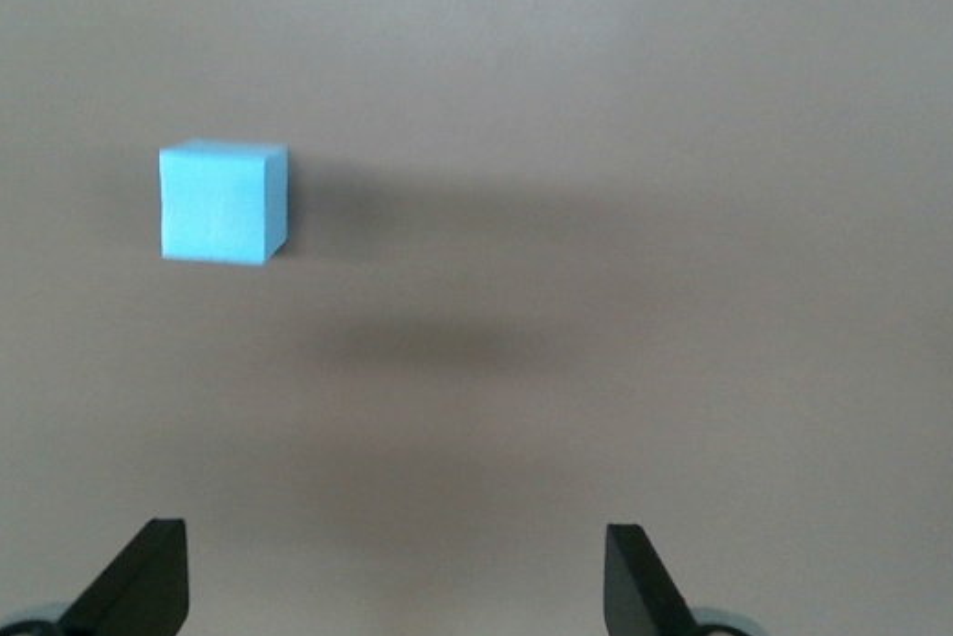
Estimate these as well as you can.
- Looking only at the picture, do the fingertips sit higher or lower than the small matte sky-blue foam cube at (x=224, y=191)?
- lower
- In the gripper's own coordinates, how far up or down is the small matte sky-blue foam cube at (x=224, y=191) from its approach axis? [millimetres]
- 84 mm up
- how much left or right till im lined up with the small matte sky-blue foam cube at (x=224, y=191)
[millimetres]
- 115 mm left
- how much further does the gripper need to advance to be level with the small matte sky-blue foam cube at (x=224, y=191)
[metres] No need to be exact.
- 0.25 m
